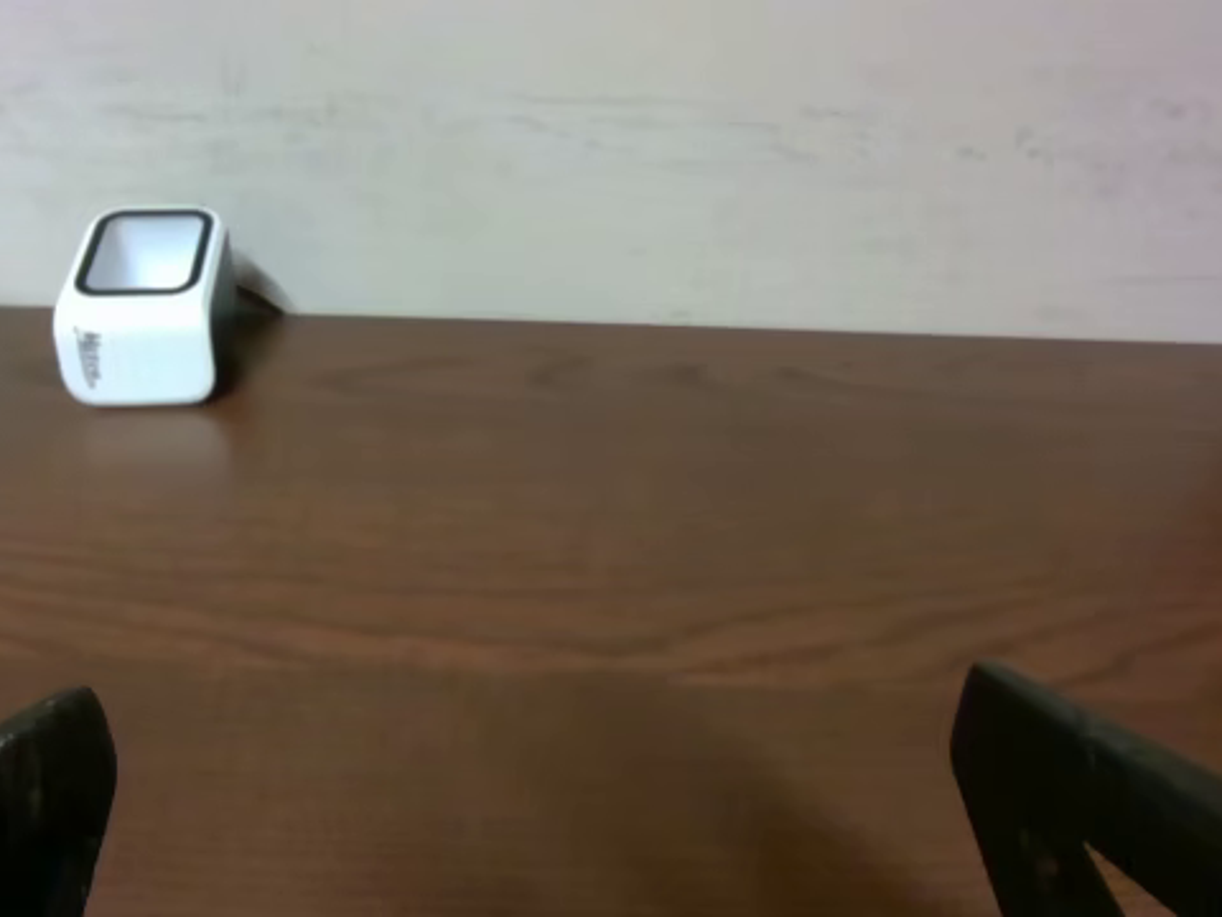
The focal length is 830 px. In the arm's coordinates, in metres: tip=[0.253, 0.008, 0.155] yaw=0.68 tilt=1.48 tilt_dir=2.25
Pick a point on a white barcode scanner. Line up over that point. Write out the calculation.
White barcode scanner: pixel (148, 294)
Spot straight below the gripper: below the picture
Offset right in the picture ≈ -0.214 m
Offset up in the picture ≈ 0.386 m
Picture right, in the arm's axes = (cos(yaw), sin(yaw)) = (cos(0.68), sin(0.68)) = (0.778, 0.629)
Picture up, in the arm's axes = (-sin(yaw), cos(yaw)) = (-0.629, 0.778)
Move = offset right * picture right + offset up * picture up = -0.214 * (0.778, 0.629) + 0.386 * (-0.629, 0.778) = (-0.409, 0.166) m
New position = tip + move = (0.253, 0.008) + (-0.409, 0.166) = (-0.156, 0.174) m
Length of the move = sqrt((-0.409)^2 + 0.166^2) = 0.441 m
Lined up to begin with (within 0.02 m)? 0.441 >= 0.02, so no
